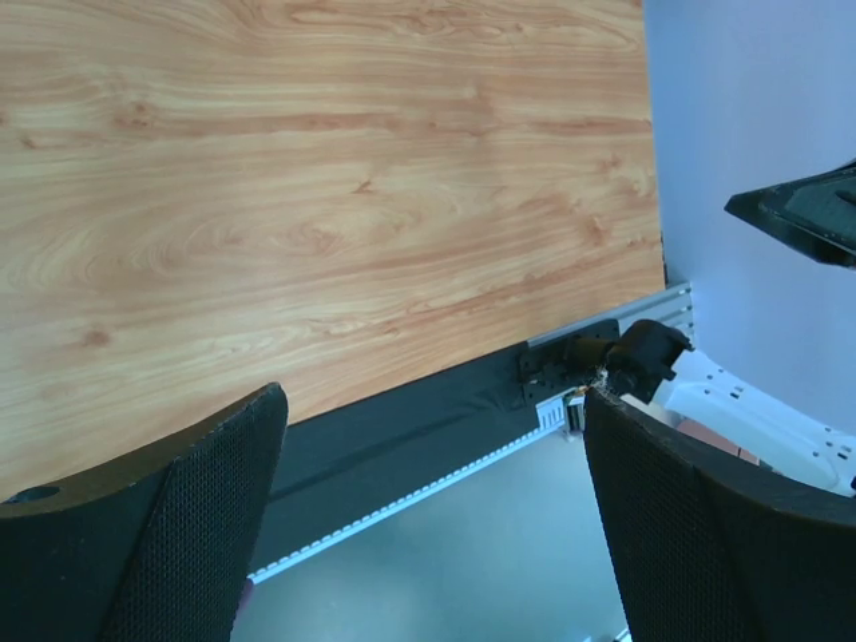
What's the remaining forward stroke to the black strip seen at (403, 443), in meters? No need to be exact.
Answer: ~0.18 m
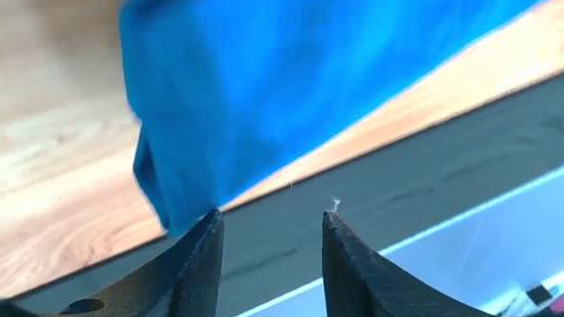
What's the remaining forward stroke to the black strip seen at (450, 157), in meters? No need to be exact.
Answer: ~0.10 m
